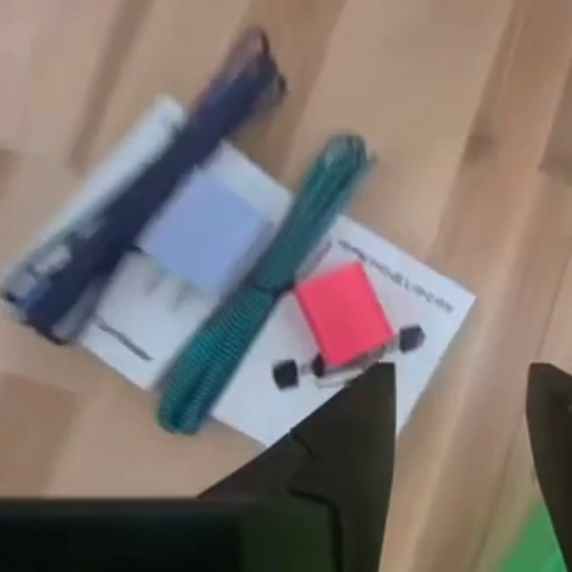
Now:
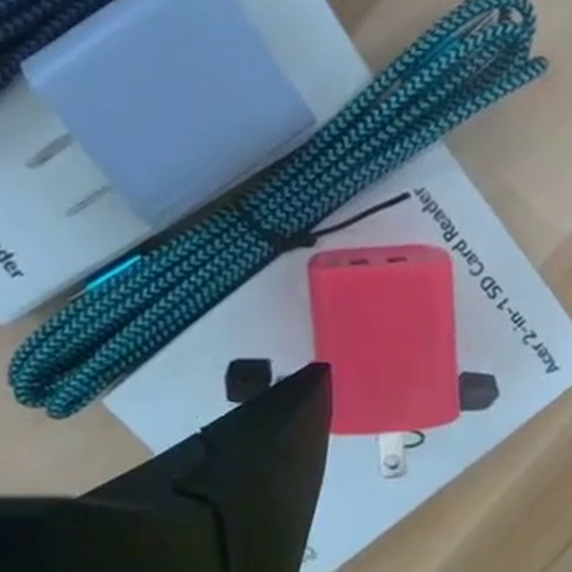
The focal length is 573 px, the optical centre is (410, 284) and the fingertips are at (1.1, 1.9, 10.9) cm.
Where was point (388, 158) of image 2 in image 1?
[316, 230]
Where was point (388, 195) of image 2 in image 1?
[323, 248]
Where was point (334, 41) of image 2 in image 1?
[269, 186]
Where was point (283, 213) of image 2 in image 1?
[275, 277]
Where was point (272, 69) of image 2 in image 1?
[247, 205]
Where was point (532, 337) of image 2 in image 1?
[431, 297]
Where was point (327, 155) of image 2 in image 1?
[286, 240]
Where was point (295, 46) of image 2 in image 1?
[252, 194]
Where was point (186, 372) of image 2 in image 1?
[251, 380]
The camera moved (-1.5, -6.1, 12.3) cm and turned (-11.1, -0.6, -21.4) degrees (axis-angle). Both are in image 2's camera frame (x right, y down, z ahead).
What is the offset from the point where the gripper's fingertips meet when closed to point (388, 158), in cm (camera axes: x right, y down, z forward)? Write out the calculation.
Same point in image 1: (316, 230)
Lens distortion: small
Corrected for the turn = (316, 230) rotated by (11.1, 0.6, 21.4) degrees = (366, 86)
Disparity in y = 86 − 158 = -72 px
Pixels from centre = 86 − 284 = -198 px
Depth = (focal length × move down − pixels from centre × move ahead) ÷ disparity = (573 × (-6.1) − (-198) × 12.3) ÷ (-72) = (-3495.3 − (-2435.4)) ÷ (-72) = -1059.9 ÷ (-72) = 14.7 cm
Right of the camera = (x − centre x) × depth ÷ focal length = (388 − 410) × 14.7 ÷ 573 = -0.6 cm
Down from the camera = (y − centre y) × depth ÷ focal length = (158 − 284) × 14.7 ÷ 573 = -3.2 cm
Offset = (right, down, depth) − fingertips = (-0.6, -3.2, 14.7) − (1.1, 1.9, 10.9) = (-1.7, -5.1, 3.8) cm
Is that point where the fingertips would close? no
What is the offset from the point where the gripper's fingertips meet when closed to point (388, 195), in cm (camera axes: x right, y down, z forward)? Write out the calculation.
Same point in image 1: (323, 248)
Lens distortion: small
Corrected for the turn = (323, 248) rotated by (11.1, 0.6, 21.4) degrees = (367, 107)
Disparity in y = 107 − 195 = -88 px
Pixels from centre = 107 − 284 = -177 px
Depth = (focal length × move down − pixels from centre × move ahead) ÷ disparity = (573 × (-6.1) − (-177) × 12.3) ÷ (-88) = (-3495.3 − (-2177.1)) ÷ (-88) = -1318.2 ÷ (-88) = 15.0 cm
Right of the camera = (x − centre x) × depth ÷ focal length = (388 − 410) × 15.0 ÷ 573 = -0.6 cm
Down from the camera = (y − centre y) × depth ÷ focal length = (195 − 284) × 15.0 ÷ 573 = -2.3 cm
Offset = (right, down, depth) − fingertips = (-0.6, -2.3, 15.0) − (1.1, 1.9, 10.9) = (-1.7, -4.2, 4.1) cm
Is that point where the fingertips would close? no
